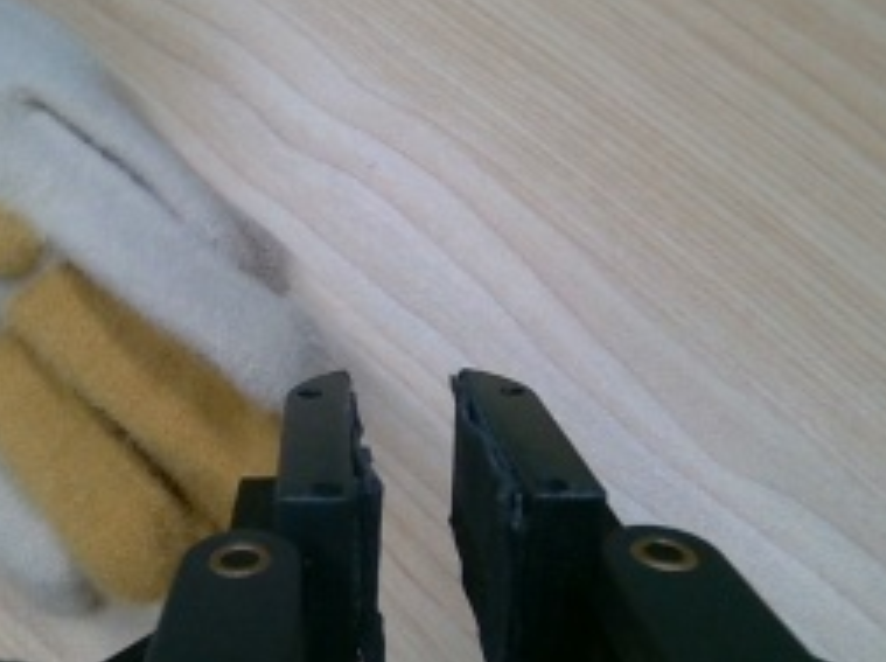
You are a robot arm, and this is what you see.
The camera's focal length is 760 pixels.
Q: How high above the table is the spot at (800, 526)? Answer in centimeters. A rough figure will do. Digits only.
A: 0
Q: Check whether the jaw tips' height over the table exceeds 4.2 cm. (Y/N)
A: Y
